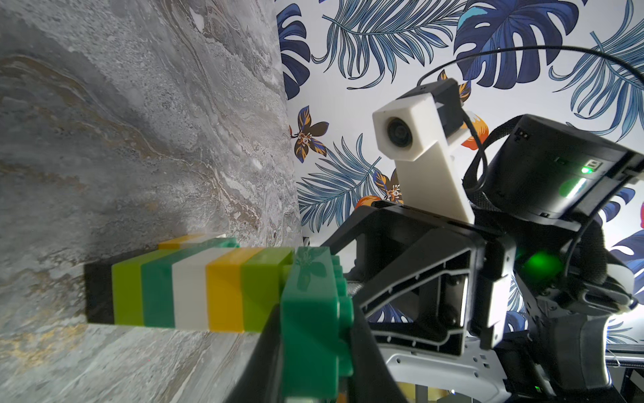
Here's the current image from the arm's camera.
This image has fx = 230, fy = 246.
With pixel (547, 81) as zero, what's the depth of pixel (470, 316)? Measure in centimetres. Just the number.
-34.8
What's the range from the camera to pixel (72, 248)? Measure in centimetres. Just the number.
12.0
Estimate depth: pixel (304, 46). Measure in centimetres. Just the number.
54.1
